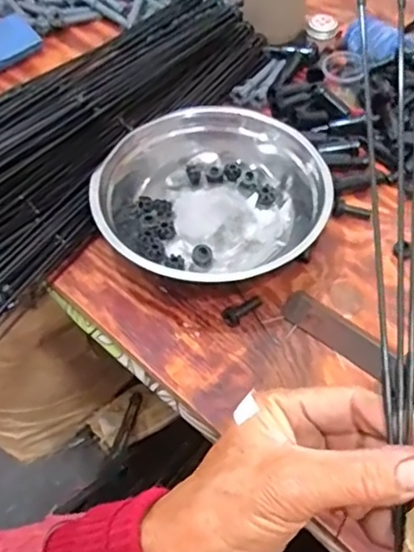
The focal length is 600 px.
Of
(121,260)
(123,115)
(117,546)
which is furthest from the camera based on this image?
(123,115)

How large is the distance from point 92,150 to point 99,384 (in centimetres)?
62.8

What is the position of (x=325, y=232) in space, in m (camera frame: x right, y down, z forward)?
(0.122, -0.043, 0.614)

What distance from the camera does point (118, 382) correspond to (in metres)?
1.20

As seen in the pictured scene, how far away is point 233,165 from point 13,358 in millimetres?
599

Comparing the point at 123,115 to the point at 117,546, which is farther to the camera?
the point at 123,115

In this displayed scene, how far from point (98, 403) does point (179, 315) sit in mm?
722

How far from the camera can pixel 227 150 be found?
25.95 inches

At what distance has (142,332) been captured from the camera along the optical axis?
55.9cm

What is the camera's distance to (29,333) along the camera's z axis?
3.313 feet

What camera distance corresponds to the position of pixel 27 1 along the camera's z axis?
2.849ft

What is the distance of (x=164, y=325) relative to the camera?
0.56m

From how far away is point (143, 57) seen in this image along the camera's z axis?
2.345 feet

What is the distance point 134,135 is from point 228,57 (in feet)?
0.63

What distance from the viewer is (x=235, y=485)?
0.25 m

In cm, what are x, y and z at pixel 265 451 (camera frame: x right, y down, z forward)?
(2.7, 7.9, 26.4)

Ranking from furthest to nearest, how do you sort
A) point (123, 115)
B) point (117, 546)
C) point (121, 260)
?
point (123, 115), point (121, 260), point (117, 546)

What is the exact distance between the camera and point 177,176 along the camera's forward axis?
0.66m

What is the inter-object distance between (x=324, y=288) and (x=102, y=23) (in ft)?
1.69

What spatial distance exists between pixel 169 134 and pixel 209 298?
0.18 metres

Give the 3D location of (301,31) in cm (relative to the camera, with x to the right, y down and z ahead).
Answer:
(12.6, -32.1, 80.9)
